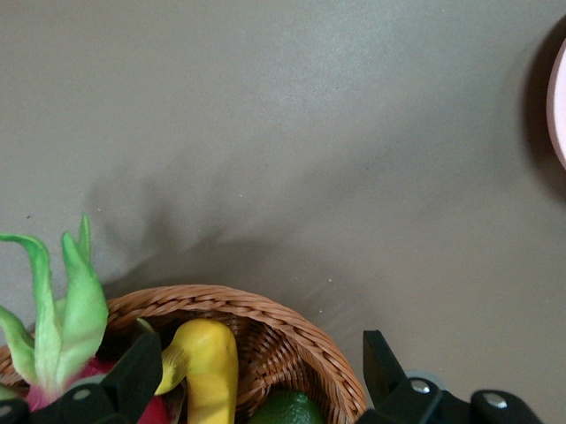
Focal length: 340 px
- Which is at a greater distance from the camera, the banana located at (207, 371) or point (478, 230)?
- point (478, 230)
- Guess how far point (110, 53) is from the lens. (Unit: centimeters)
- 25.3 cm
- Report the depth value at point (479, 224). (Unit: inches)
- 11.8 in
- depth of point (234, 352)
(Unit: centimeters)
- 24.3 cm
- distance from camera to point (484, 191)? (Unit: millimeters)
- 295 mm
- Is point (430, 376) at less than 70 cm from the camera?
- yes
